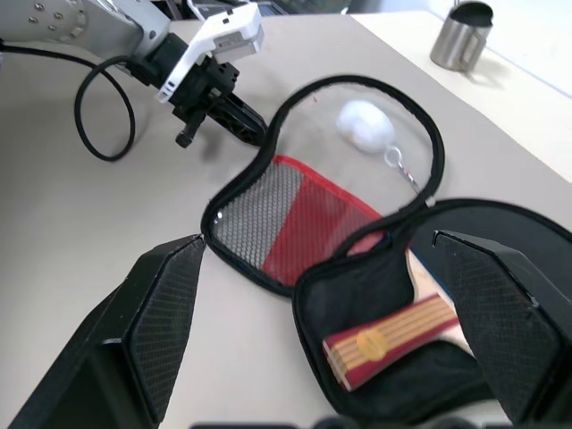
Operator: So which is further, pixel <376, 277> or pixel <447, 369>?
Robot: pixel <376, 277>
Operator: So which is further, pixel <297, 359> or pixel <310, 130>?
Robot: pixel <310, 130>
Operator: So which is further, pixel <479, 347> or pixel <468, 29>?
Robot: pixel <468, 29>
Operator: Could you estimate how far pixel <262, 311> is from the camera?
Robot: about 254mm
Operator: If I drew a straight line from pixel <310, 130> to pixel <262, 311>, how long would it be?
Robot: about 225mm
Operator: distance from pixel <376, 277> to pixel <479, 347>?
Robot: about 193mm
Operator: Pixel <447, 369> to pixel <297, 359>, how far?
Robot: about 95mm
